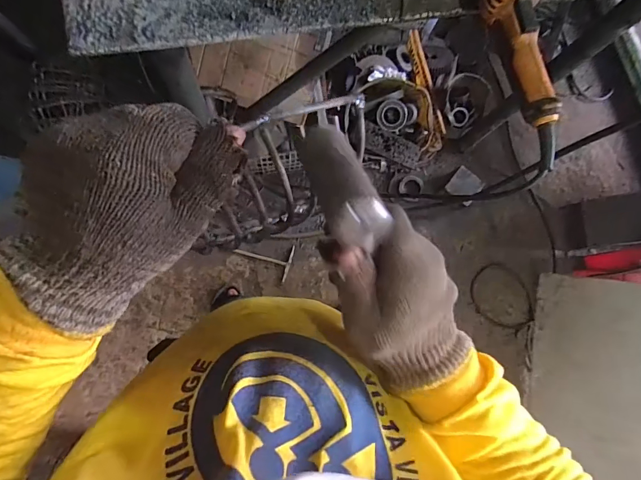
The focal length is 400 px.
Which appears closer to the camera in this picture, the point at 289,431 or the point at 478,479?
the point at 289,431

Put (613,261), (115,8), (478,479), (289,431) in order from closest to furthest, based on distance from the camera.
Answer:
1. (289,431)
2. (478,479)
3. (115,8)
4. (613,261)

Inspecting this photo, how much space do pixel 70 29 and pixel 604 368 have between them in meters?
1.330

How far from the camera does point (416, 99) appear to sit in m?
1.162

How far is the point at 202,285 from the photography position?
124.9cm

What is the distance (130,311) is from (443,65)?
1.266m

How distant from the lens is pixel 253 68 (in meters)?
1.066

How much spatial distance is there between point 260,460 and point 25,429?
14.4 centimetres

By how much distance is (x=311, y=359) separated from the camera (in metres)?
0.290

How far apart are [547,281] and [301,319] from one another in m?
1.171

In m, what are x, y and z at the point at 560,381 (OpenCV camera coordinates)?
(0.711, 0.418, 1.178)

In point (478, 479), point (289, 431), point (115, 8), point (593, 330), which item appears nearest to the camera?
point (289, 431)

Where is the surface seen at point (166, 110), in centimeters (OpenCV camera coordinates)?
(-8.0, -6.8, 20.8)

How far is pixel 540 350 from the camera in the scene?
124.8 centimetres

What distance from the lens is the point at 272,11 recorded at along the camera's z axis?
1.420ft

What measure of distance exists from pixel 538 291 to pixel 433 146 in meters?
0.577

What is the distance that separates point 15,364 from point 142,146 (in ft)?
0.444

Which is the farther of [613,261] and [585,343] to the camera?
[613,261]

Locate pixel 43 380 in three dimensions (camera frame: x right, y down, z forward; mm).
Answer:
(-153, 78, 220)

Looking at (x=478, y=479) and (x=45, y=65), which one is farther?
(x=45, y=65)

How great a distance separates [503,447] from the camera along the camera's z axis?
0.903ft

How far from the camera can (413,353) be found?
0.268 meters

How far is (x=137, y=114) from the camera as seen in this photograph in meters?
0.202
